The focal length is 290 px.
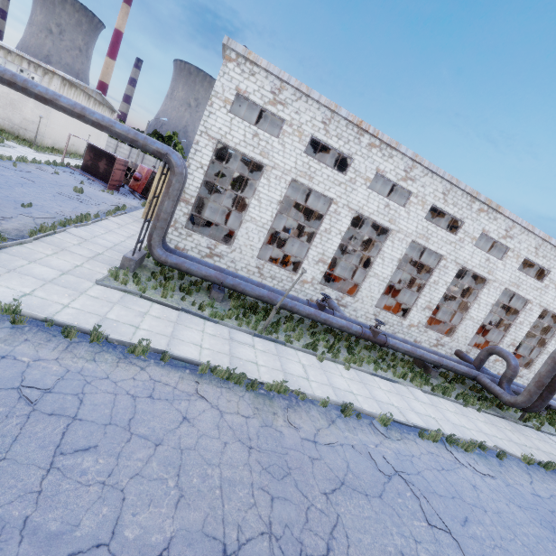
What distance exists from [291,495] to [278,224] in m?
31.8

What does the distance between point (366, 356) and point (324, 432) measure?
7.59 meters

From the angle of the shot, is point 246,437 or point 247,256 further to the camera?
point 247,256

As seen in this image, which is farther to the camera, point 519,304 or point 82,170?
point 82,170

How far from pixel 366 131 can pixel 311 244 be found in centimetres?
707

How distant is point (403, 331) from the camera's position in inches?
835

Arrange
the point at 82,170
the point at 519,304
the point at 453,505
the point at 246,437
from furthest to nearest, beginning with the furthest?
1. the point at 82,170
2. the point at 519,304
3. the point at 453,505
4. the point at 246,437

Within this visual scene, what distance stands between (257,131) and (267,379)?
1282cm

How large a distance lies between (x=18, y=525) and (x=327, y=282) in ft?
67.6

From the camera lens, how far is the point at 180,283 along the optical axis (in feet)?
41.3

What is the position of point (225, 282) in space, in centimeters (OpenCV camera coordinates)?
(-241, 22, 1314)

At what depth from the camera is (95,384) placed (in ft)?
20.3

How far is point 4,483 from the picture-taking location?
158 inches

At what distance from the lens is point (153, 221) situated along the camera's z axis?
1190 centimetres

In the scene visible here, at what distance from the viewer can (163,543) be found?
4199 mm

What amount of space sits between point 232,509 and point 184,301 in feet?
26.6

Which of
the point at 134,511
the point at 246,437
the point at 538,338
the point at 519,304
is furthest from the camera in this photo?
the point at 538,338

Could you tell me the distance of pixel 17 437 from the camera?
15.1ft

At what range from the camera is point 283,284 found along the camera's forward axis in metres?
18.5

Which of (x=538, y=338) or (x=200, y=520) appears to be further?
(x=538, y=338)

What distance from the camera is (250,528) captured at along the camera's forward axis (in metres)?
4.93

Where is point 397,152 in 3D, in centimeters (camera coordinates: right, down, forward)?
(711, -750, 1717)

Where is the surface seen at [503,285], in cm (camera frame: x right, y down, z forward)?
(1664, 55, 2151)
